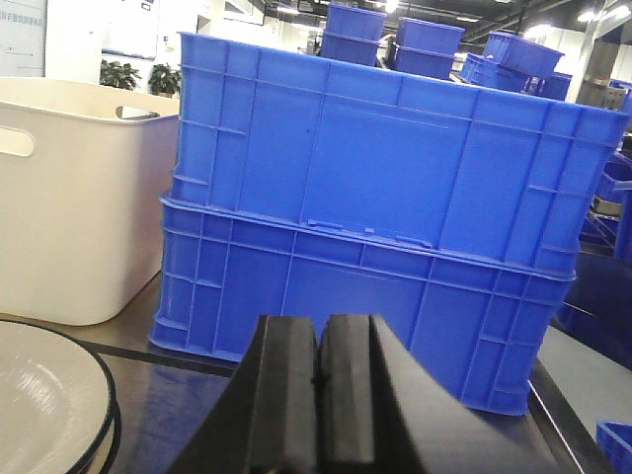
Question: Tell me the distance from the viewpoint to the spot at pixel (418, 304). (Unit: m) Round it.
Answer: About 0.51 m

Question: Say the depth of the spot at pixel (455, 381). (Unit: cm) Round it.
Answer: About 53 cm

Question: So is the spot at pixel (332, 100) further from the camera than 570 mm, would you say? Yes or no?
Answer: No

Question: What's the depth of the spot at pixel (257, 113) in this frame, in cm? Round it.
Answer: About 47 cm

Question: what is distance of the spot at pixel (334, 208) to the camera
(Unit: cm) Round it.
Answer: About 49 cm

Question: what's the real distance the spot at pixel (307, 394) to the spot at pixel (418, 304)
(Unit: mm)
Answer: About 439 mm

